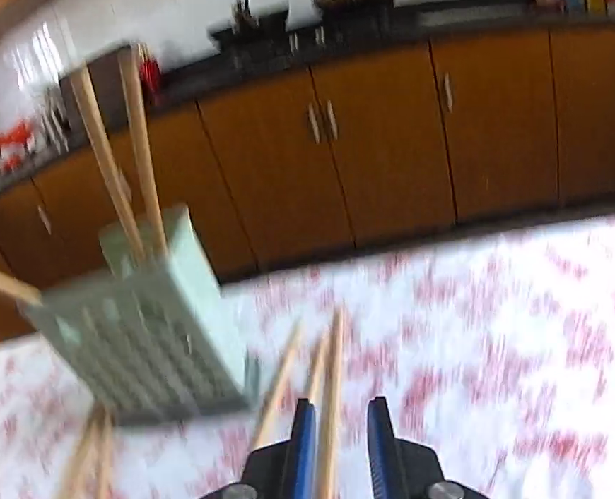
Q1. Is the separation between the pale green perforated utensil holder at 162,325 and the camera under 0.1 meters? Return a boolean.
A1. false

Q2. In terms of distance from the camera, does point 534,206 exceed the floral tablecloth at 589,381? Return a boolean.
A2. true

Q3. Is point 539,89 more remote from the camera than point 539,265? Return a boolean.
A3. true

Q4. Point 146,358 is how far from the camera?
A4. Depth: 0.279 meters.

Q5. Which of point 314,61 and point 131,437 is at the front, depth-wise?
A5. It's point 131,437.

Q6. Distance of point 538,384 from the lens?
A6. That's 0.256 meters.

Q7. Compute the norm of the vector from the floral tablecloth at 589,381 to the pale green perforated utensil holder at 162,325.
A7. They're about 0.288 meters apart.

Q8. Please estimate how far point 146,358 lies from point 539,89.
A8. They're about 1.451 meters apart.

